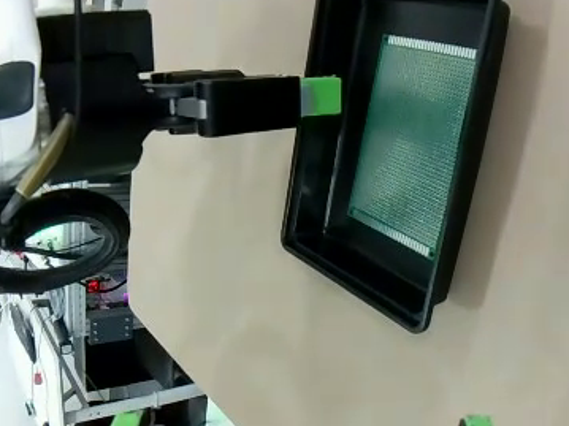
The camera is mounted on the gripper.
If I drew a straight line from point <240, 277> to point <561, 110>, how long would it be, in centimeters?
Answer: Around 32.0 cm.
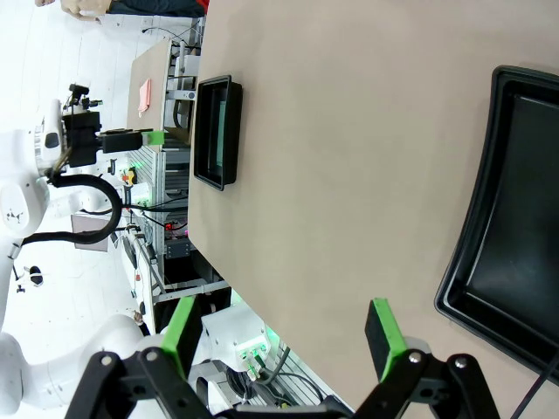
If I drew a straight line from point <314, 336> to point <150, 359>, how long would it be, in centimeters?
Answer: Around 33.3 cm.
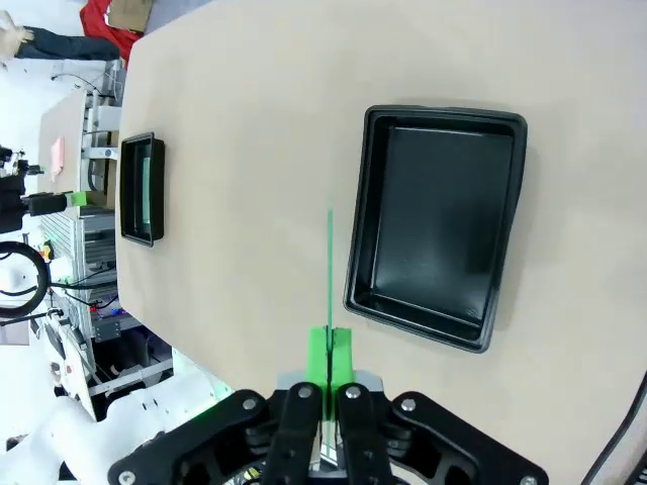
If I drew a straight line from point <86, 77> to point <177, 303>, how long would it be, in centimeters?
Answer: Around 319.6 cm.
